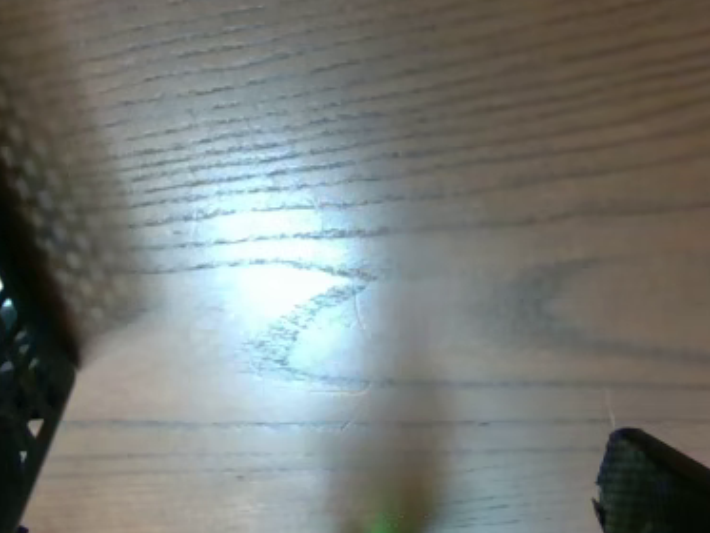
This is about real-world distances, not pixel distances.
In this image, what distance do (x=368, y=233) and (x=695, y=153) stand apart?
104mm

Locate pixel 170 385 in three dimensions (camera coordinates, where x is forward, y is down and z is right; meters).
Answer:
(0.253, 0.049, -0.077)

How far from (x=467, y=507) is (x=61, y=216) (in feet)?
0.70

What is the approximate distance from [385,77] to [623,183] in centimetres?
8.3

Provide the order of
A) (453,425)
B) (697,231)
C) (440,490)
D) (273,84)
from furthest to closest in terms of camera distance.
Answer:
(440,490) → (453,425) → (697,231) → (273,84)

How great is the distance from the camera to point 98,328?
0.783ft

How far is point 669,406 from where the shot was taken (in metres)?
0.25

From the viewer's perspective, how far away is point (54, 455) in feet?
0.92

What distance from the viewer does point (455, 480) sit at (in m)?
0.28

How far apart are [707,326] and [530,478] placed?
9.7cm

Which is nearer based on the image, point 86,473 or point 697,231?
point 697,231

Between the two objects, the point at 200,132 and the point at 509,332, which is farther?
the point at 509,332

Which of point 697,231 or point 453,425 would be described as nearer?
point 697,231

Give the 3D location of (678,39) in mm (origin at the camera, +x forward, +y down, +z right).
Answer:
(178, -64, 90)

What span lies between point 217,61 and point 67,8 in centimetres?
4.7

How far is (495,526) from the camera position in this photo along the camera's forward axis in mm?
292

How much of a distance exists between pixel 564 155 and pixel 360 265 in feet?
0.25

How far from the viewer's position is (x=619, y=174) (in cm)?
20.0

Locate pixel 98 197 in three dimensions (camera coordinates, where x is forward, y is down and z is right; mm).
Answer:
(208, -24, -90)

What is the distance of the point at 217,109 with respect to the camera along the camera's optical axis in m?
0.19

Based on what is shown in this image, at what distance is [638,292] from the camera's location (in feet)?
0.73

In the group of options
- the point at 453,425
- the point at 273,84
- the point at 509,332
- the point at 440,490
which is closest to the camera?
the point at 273,84

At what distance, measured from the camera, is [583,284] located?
22.2cm
